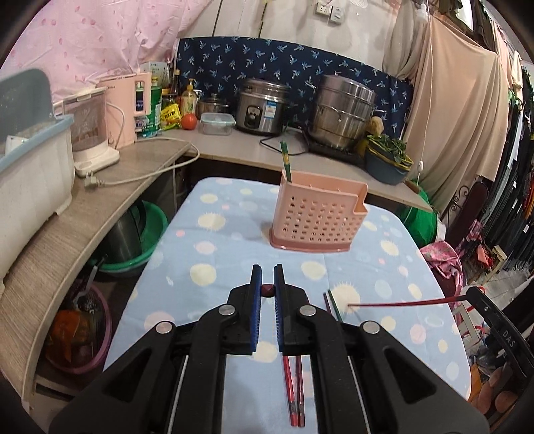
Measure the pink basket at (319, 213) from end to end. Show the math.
Physical size ≈ 15.7 cm
Endpoints: (313, 252), (326, 176)
Apparent size = √((326 - 313)² + (252 - 176)²) = 77 px
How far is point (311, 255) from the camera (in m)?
0.408
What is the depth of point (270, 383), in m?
0.202
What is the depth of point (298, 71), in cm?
91.3
